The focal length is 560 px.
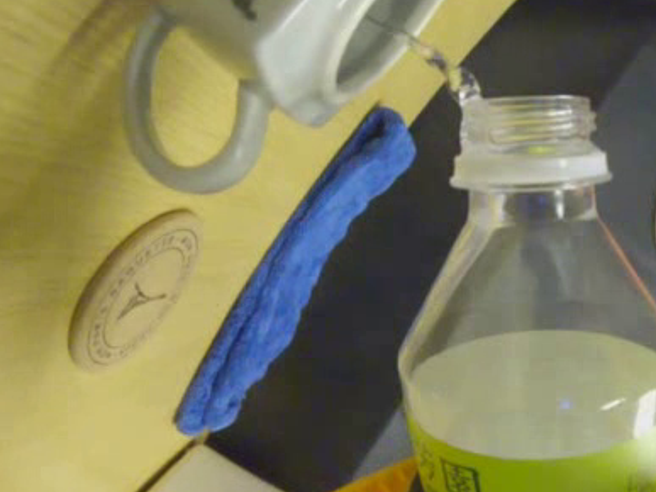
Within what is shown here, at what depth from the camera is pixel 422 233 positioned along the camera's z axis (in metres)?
0.681

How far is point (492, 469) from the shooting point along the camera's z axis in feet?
0.307

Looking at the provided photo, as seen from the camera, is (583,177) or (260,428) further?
(260,428)

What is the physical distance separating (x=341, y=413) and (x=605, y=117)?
595 millimetres

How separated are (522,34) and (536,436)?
775 mm

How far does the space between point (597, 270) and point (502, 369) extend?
0.097 ft

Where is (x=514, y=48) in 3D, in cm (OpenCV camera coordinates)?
(25.2, -32.8, 71.0)

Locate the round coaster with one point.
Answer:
(133,289)

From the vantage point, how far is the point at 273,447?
2.169 ft

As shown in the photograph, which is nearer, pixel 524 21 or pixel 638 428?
pixel 638 428

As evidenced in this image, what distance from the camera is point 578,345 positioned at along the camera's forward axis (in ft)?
0.300

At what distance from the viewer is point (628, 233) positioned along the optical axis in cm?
67.7

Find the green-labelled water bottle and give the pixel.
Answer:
(539, 413)

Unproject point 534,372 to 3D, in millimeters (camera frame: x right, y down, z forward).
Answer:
(36, 27, 92)

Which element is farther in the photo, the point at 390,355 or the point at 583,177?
the point at 390,355

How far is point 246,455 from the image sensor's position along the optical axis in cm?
66.4

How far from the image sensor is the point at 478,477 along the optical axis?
96 millimetres

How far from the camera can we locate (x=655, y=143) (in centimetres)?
68.9

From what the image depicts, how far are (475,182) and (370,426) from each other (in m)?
0.610
